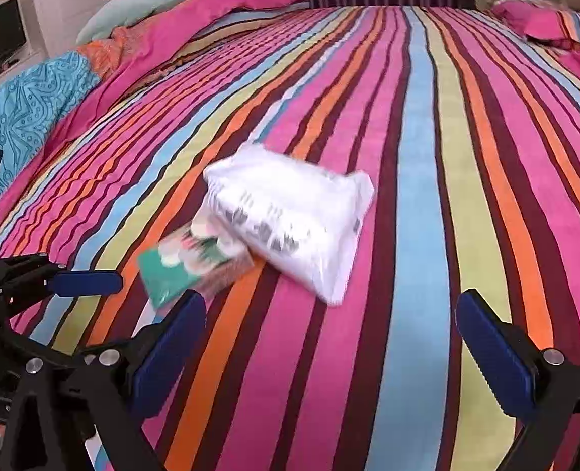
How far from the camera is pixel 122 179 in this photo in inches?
12.75

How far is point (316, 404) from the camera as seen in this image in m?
0.134

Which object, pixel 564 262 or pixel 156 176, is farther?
pixel 156 176

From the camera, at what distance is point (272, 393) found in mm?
142

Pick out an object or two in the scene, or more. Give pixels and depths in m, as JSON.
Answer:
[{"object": "green pack", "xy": [191, 262], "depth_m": 0.182}, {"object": "folded pink quilt", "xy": [206, 10], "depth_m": 0.648}, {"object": "white packet", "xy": [292, 221], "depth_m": 0.171}]

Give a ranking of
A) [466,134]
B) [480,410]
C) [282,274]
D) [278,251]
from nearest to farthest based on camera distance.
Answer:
[480,410]
[278,251]
[282,274]
[466,134]

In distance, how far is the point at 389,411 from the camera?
12.3 cm

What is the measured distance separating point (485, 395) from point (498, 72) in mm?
470

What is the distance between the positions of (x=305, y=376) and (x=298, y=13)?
132.9 centimetres

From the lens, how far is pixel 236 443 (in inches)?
5.00

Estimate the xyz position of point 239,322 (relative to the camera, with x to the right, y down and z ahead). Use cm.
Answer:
(-3.1, 5.1, 17.5)

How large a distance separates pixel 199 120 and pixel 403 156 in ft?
0.875

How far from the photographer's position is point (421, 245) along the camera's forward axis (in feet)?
0.595

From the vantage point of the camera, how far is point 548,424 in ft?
0.123

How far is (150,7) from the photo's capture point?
0.582m

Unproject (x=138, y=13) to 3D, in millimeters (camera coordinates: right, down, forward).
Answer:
(-424, -550, 574)

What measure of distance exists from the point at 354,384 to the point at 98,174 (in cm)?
39.3

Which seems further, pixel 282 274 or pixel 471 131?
pixel 471 131
